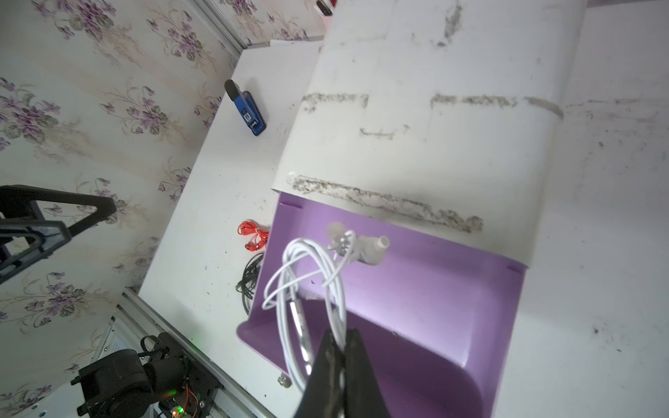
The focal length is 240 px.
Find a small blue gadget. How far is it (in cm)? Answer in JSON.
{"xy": [242, 99], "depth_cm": 56.1}
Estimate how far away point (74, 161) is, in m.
0.50
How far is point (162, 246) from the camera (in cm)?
60.5
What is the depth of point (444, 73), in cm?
15.9
